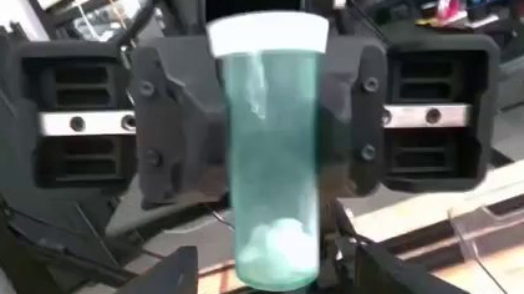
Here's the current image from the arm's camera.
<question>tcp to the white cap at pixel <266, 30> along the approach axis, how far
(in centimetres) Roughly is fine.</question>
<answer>About 2 centimetres, forward only.</answer>
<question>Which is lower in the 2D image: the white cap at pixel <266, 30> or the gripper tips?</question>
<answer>In the 2D image, the gripper tips appear lower than the white cap at pixel <266, 30>.</answer>
